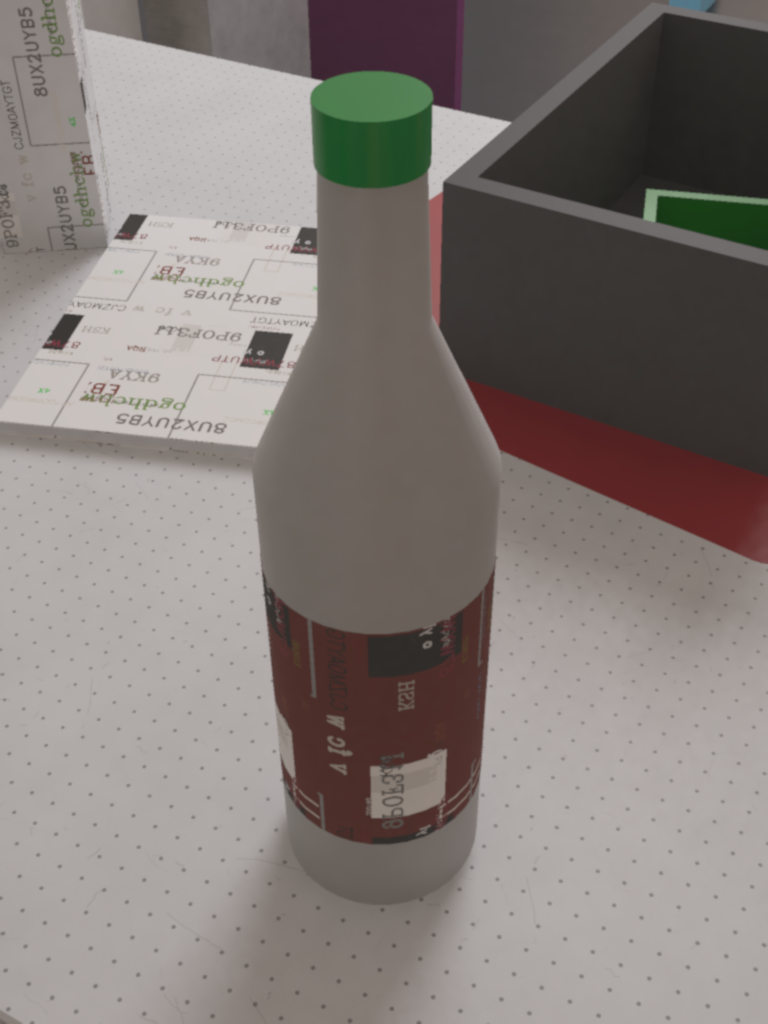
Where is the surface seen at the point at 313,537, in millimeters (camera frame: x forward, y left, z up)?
(359, 20, -7)

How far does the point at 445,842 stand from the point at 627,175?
0.576 metres

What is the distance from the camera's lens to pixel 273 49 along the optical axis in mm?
2305

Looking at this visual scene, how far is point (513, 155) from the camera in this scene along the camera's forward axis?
69.8 cm

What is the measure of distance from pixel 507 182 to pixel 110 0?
60.49 inches

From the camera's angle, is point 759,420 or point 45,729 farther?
point 759,420

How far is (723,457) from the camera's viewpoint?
0.673 meters

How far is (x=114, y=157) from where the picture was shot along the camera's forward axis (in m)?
0.954

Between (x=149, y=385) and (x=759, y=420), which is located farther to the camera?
(x=149, y=385)

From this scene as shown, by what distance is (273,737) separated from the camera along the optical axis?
0.539 m

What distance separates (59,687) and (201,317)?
11.36 inches

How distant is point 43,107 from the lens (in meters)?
0.783

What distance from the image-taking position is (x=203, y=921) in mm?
474

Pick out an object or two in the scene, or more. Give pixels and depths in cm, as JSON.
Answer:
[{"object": "bottle", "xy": [377, 526], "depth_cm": 35.3}]

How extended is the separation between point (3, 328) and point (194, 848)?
406mm

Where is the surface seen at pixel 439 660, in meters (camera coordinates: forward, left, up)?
(0.395, -0.017, -0.046)

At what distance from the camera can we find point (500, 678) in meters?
0.563

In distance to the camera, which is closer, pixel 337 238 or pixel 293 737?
pixel 337 238
